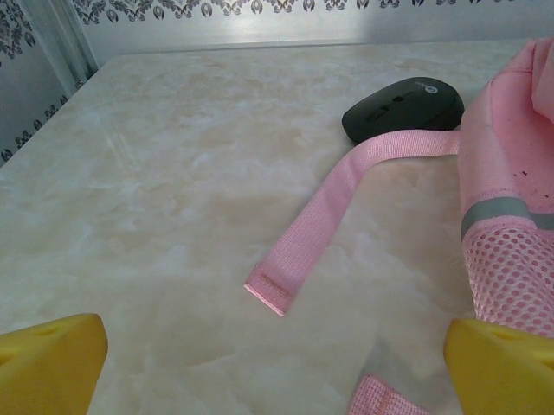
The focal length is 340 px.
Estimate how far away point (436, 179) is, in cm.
23.1
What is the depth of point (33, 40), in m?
0.396
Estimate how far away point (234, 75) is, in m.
0.366
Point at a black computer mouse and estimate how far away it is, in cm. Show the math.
Location: (402, 108)
Edge pixels: (342, 117), (461, 99)
Size in pixels = √((461 − 342)² + (117 − 99)²) = 120 px
True size ≈ 8.8 cm
Depth = focal length × true size ÷ size in pixels = 340 × 8.8 ÷ 120 = 24.9 cm
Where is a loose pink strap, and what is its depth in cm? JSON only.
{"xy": [333, 212], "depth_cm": 21.7}
